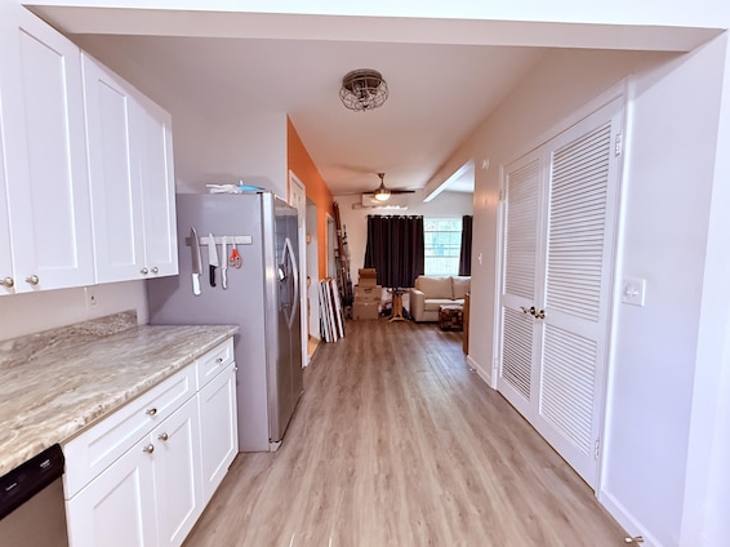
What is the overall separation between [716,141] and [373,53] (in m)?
1.83

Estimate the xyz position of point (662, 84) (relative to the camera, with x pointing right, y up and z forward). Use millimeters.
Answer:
(1244, 787, 1368)

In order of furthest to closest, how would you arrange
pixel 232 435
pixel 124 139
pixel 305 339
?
1. pixel 305 339
2. pixel 232 435
3. pixel 124 139

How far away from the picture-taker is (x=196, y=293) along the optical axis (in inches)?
82.8

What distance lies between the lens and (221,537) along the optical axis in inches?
60.5

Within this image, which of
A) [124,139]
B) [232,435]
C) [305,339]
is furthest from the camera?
[305,339]

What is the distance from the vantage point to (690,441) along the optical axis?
1.21m

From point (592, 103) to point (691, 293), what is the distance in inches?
45.2

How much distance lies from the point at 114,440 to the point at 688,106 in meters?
2.33

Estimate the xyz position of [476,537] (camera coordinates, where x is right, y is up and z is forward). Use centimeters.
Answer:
(52, -122, 149)

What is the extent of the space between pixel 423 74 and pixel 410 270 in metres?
5.07

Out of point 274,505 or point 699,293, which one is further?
point 274,505

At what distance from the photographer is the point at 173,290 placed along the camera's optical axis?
2111 mm

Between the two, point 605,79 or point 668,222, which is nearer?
point 668,222

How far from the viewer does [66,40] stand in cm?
127

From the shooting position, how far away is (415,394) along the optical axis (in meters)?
3.05

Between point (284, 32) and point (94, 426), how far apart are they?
4.70 feet

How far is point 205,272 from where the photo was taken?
210cm

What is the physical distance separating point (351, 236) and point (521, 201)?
5030 mm

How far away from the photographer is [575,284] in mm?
1902

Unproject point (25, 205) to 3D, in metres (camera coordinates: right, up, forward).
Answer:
(-1.06, 0.21, 1.10)

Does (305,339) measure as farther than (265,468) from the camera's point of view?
Yes

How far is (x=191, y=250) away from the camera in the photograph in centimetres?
209
